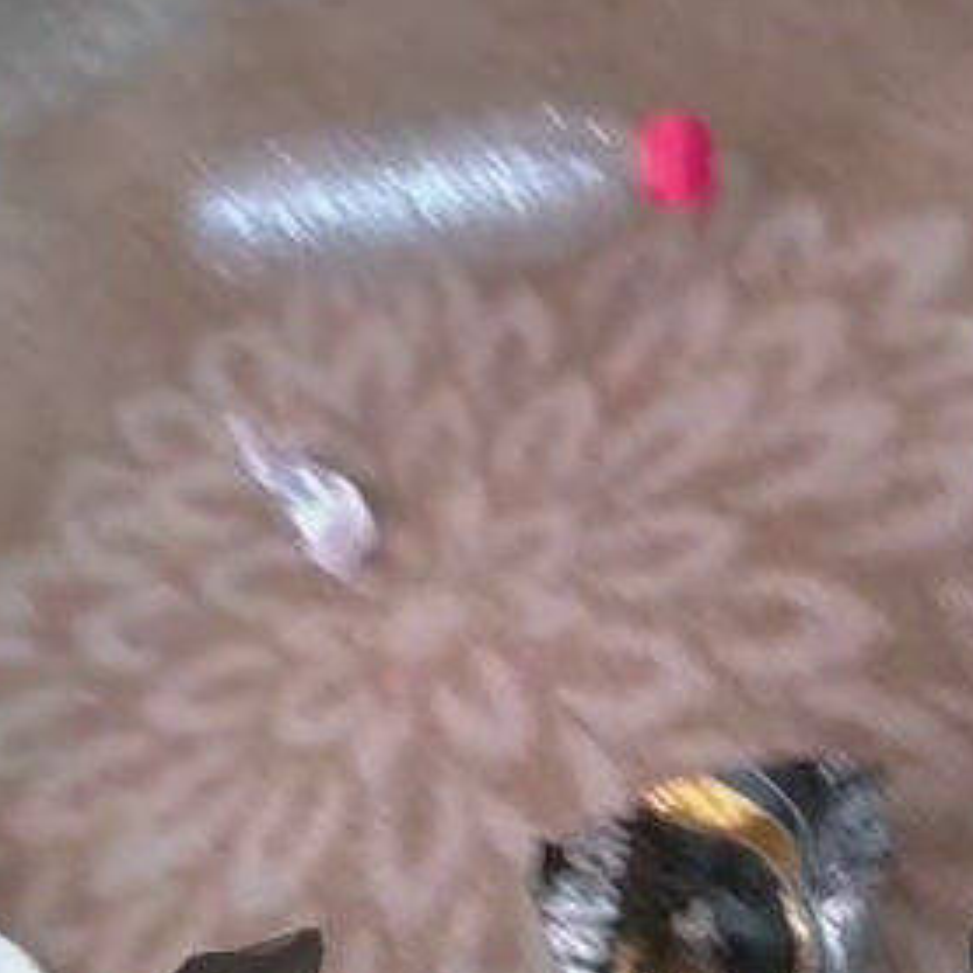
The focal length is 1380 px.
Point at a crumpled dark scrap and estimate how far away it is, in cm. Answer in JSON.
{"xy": [722, 890], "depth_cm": 33.3}
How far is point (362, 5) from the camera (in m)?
0.72
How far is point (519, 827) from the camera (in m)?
0.41
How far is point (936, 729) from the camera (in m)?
0.38
